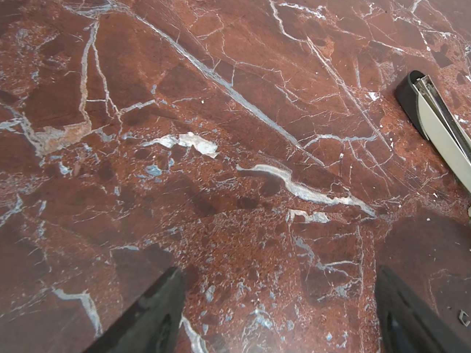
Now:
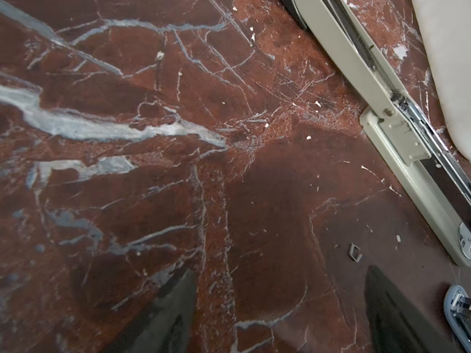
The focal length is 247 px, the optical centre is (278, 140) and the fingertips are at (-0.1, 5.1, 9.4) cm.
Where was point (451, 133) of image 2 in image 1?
out of view
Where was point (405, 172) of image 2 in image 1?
out of view
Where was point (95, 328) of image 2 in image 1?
[310, 307]
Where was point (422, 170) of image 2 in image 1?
out of view
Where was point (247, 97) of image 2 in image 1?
[388, 185]
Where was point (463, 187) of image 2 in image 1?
out of view
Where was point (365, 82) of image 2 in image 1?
out of view
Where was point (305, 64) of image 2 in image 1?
[426, 165]
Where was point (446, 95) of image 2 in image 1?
out of view
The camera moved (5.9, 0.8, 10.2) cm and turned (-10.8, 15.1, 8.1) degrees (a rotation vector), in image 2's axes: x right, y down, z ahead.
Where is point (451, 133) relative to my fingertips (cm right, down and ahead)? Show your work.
Same point in image 1: out of view, so can't triangulate
Depth by eye ≈ 23.0 cm
Right of the camera = (x − centre x) × depth ÷ focal length = (451 − 278) × 23.0 ÷ 247 = 16.1 cm
Down from the camera = (y − centre y) × depth ÷ focal length = (133 − 140) × 23.0 ÷ 247 = -0.7 cm
From the fingertips = (right, down, depth) − fingertips = (16.1, -0.7, 23.0) − (-0.1, 5.1, 9.4) = (16.2, -5.8, 13.6) cm
Between the fingers? no
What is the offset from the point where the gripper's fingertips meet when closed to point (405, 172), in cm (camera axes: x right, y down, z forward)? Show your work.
Same point in image 1: out of view, so can't triangulate
Depth by eye ≈ 18.8 cm
Right of the camera = (x − centre x) × depth ÷ focal length = (405 − 278) × 18.8 ÷ 247 = 9.7 cm
Down from the camera = (y − centre y) × depth ÷ focal length = (172 − 140) × 18.8 ÷ 247 = 2.4 cm
From the fingertips = (right, down, depth) − fingertips = (9.7, 2.4, 18.8) − (-0.1, 5.1, 9.4) = (9.8, -2.7, 9.4) cm
Between the fingers? no
